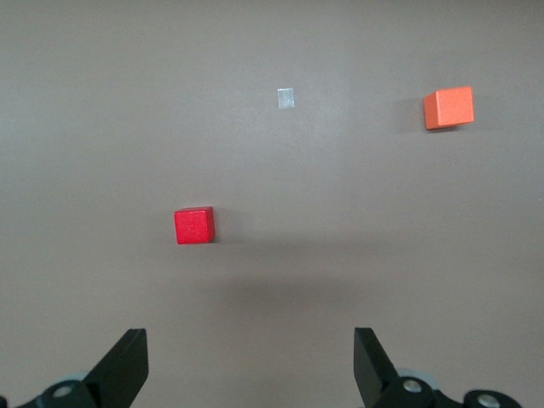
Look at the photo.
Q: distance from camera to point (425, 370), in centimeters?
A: 56.9 cm
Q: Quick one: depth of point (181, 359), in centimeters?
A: 59.0 cm
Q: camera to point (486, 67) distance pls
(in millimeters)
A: 519 mm
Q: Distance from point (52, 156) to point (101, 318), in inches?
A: 11.1 in
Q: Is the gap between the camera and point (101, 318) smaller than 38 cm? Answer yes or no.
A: no
